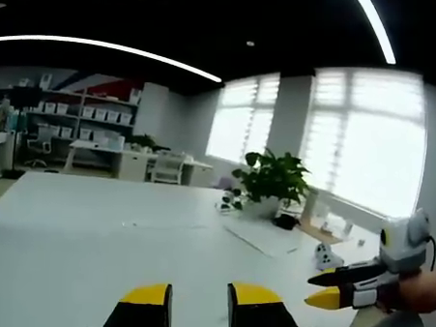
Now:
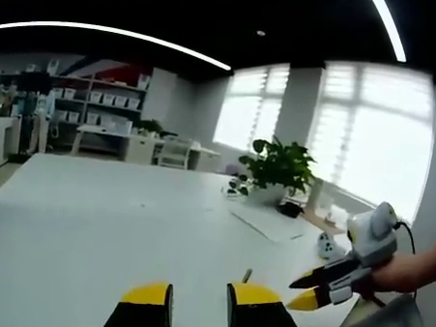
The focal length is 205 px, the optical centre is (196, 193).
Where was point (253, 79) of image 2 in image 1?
[244, 90]
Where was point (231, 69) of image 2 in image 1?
[222, 81]
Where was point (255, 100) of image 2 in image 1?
[247, 111]
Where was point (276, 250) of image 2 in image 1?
[272, 265]
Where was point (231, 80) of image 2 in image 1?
[222, 92]
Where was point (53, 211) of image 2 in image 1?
[44, 233]
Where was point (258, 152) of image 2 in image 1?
[251, 165]
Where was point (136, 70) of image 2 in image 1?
[128, 84]
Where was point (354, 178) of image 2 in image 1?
[348, 185]
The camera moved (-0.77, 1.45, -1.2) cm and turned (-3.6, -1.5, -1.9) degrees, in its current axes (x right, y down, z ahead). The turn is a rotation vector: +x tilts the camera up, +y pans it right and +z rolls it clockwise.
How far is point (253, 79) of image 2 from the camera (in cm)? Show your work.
Same point in image 1: (244, 90)
Lens distortion: too large to triangulate
Depth: about 361.8 cm
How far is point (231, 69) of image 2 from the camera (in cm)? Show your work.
Same point in image 1: (222, 81)
Lens distortion: too large to triangulate
Depth: about 421.1 cm
